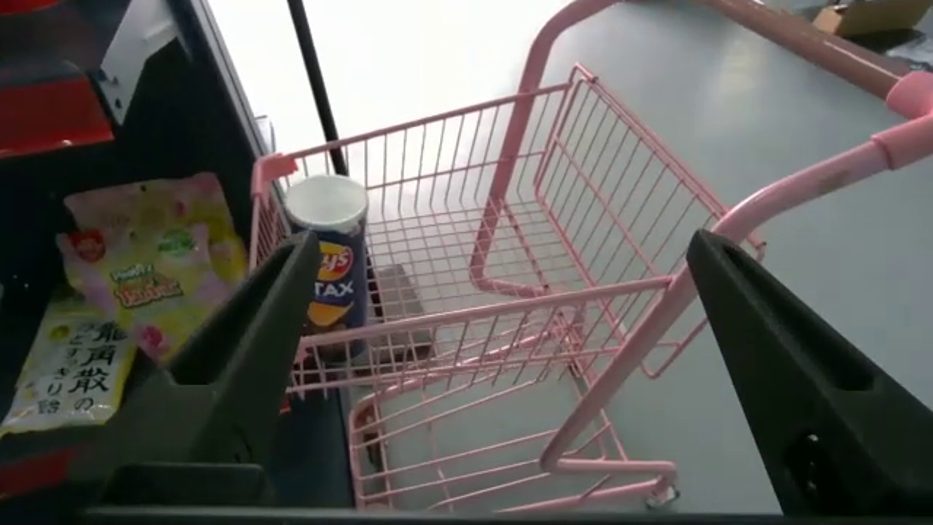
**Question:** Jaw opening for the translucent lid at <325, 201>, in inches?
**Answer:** roughly 2.6 inches

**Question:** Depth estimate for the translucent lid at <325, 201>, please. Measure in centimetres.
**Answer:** roughly 39.9 centimetres

